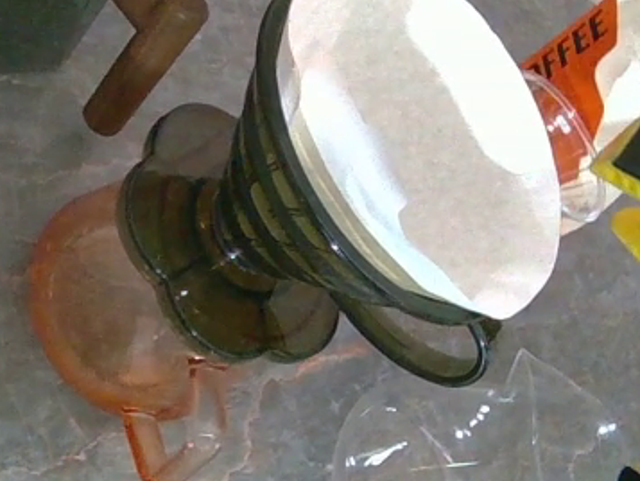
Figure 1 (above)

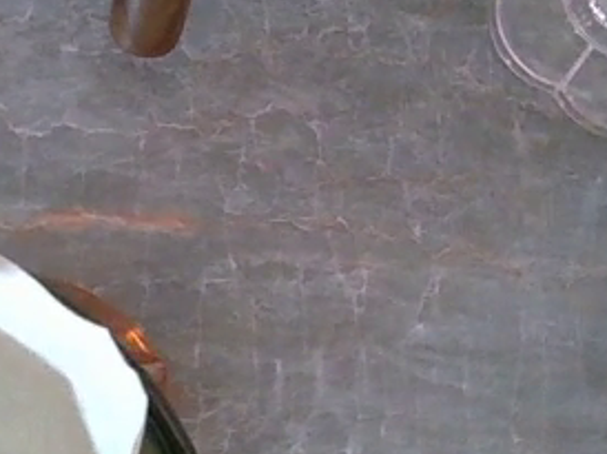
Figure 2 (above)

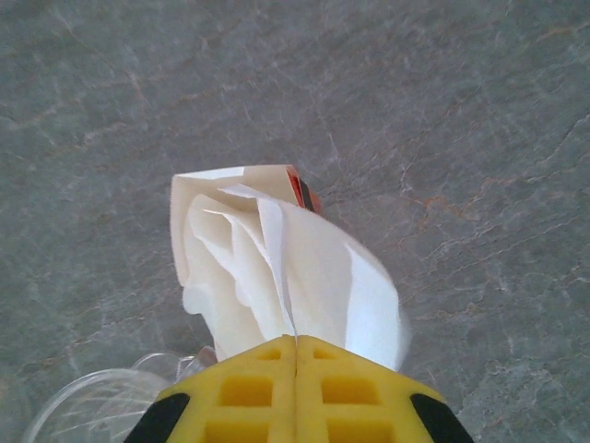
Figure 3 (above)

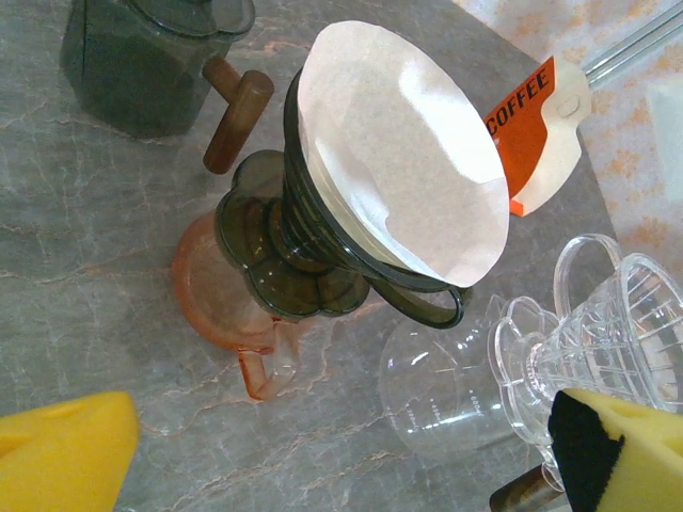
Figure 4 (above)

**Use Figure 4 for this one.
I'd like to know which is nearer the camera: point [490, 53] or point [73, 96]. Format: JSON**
{"result": "point [73, 96]"}

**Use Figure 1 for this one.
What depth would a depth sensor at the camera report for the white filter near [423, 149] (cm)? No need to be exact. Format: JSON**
{"result_cm": 18}

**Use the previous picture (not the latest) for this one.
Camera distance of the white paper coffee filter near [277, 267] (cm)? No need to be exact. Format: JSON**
{"result_cm": 13}

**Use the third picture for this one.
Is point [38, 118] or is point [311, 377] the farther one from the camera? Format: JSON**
{"result": "point [38, 118]"}

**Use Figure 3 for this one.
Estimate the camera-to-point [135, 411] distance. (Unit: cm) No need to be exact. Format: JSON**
{"result_cm": 25}

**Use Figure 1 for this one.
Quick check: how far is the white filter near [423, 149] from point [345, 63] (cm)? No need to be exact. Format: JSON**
{"result_cm": 3}

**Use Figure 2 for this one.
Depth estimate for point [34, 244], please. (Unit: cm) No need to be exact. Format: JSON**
{"result_cm": 27}

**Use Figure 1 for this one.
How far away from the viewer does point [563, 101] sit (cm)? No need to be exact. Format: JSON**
{"result_cm": 50}

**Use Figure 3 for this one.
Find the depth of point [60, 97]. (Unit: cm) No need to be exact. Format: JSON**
{"result_cm": 31}

